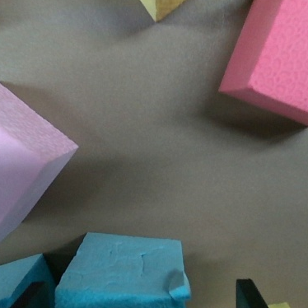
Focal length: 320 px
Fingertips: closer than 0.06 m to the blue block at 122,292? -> yes
